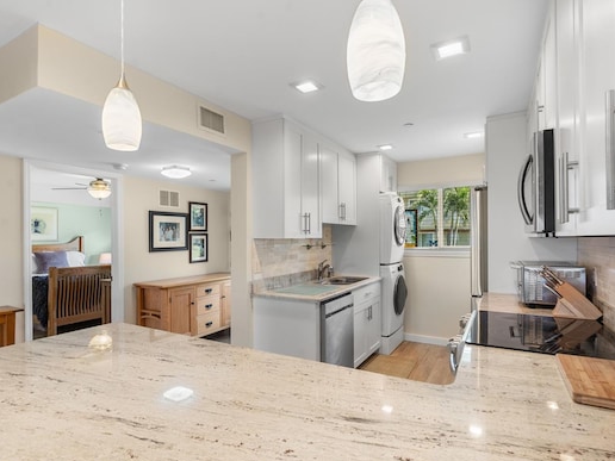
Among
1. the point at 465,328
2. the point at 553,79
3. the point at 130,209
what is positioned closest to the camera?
the point at 553,79

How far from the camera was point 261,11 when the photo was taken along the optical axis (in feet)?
5.53

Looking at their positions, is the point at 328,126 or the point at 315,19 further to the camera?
the point at 328,126

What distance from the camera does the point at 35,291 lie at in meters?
4.81

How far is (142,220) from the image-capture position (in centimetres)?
469

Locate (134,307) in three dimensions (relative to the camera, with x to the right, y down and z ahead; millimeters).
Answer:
(-2199, 980, 4491)

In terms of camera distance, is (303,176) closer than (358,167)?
Yes

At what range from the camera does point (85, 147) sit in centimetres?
296

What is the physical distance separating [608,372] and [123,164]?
4.09 m

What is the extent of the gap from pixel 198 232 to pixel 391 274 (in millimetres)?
2978

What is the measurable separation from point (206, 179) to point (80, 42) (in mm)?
3089

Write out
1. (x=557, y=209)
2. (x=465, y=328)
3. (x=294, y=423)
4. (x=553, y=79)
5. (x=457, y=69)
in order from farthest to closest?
(x=457, y=69) > (x=465, y=328) > (x=553, y=79) > (x=557, y=209) > (x=294, y=423)

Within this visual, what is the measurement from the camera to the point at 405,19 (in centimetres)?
180

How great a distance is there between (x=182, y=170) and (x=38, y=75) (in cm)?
242

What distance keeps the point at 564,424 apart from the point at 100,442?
1019 millimetres

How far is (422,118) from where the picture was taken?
10.7 ft

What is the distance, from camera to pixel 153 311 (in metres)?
4.37

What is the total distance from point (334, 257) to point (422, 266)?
1.18 meters

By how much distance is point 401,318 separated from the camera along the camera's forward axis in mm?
4756

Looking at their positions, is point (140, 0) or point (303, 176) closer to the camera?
point (140, 0)

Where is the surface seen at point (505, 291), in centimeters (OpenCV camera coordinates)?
(159, 49, 306)

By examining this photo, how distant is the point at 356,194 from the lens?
462cm

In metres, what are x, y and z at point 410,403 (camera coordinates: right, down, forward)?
(0.26, 0.44, 0.94)
